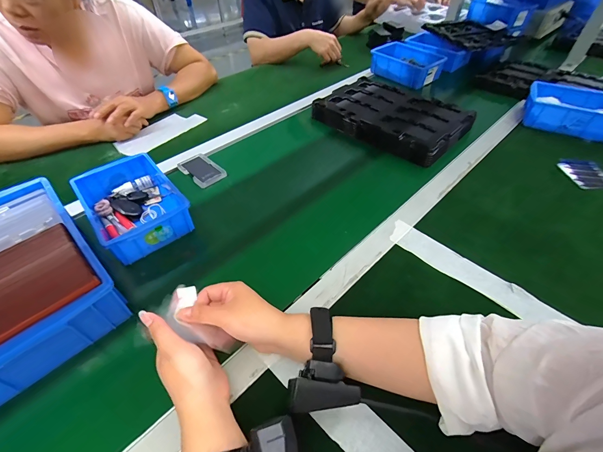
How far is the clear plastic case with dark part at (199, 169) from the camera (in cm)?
63.0
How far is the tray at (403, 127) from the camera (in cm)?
77.6
